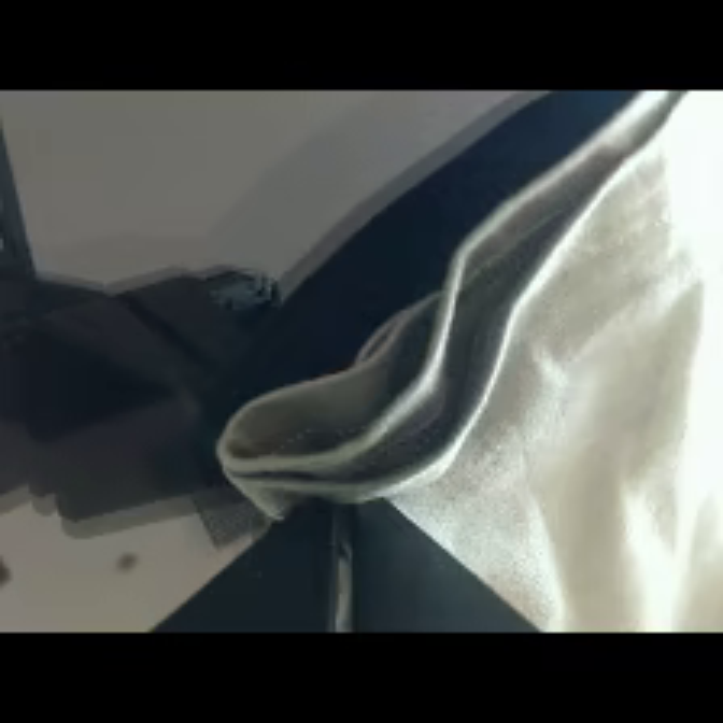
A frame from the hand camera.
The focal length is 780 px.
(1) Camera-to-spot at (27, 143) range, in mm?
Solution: It's about 132 millimetres away.
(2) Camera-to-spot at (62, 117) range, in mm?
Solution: It's about 133 millimetres away.
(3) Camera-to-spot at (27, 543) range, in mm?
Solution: It's about 155 millimetres away.
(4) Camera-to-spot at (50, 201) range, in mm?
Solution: It's about 137 millimetres away.
